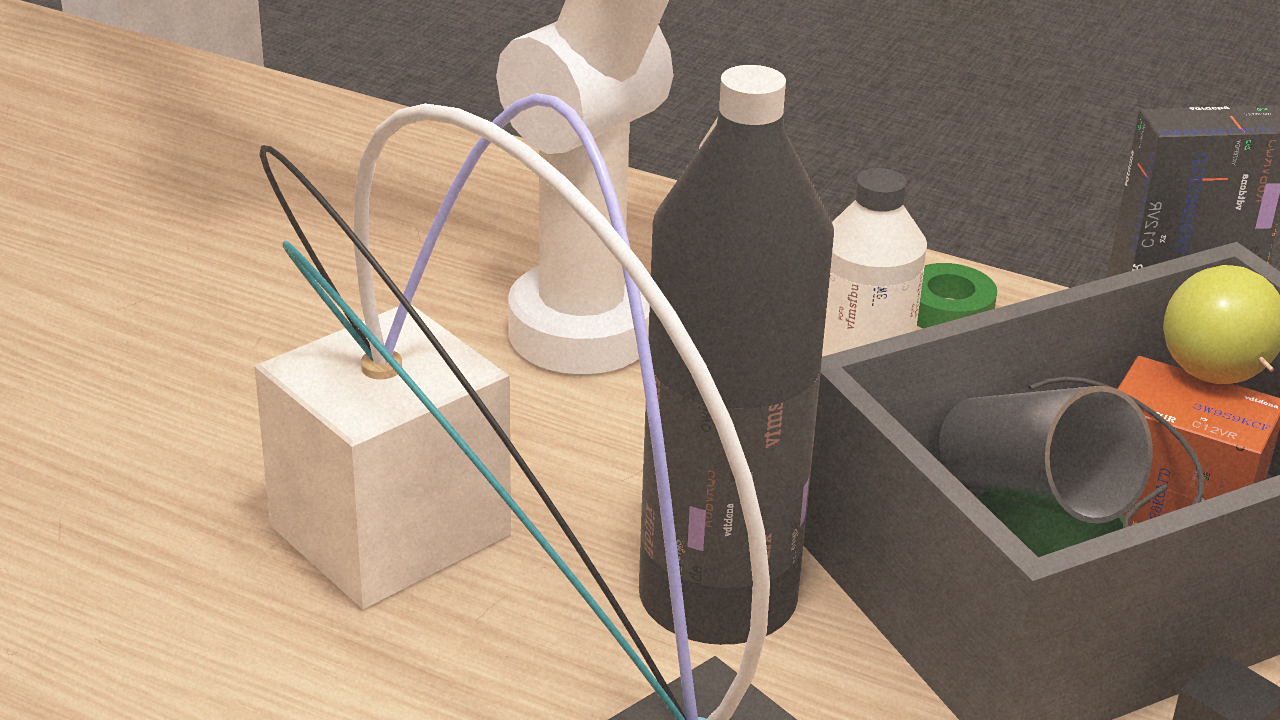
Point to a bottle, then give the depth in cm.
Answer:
[874,266], 118.6 cm

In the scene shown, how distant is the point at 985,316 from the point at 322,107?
65.2 centimetres

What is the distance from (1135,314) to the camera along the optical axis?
1.15 meters

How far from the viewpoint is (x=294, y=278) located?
133.5 cm

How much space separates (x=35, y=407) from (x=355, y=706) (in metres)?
0.34

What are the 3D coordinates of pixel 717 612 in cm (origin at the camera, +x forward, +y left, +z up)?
(103.3, -4.1, -13.3)

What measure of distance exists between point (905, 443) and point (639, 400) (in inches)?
10.56

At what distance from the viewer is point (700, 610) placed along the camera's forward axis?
3.395ft

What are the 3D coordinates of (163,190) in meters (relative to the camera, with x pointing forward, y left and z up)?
(1.428, 0.347, 0.123)

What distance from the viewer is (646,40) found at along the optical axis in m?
1.13

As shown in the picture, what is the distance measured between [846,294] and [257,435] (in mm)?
368

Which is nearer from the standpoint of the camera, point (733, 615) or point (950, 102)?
point (733, 615)

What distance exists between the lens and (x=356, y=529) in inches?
40.44

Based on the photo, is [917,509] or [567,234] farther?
[567,234]

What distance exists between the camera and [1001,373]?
111.8cm

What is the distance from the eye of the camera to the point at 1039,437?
1012 mm

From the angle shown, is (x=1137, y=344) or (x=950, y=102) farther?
(x=950, y=102)

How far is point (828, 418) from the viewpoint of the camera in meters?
1.05
